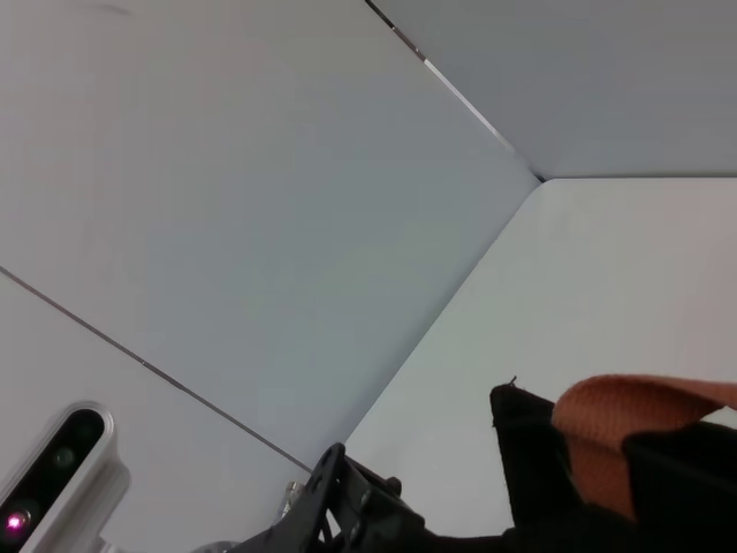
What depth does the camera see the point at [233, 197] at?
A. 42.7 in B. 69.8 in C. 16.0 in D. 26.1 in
D
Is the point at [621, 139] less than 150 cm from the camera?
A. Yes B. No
A
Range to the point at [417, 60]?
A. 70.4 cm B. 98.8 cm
A
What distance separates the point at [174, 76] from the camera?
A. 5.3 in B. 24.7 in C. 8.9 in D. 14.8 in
B
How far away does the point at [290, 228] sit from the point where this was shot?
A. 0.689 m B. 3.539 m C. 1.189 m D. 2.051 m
A
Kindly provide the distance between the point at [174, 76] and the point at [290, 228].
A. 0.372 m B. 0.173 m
B
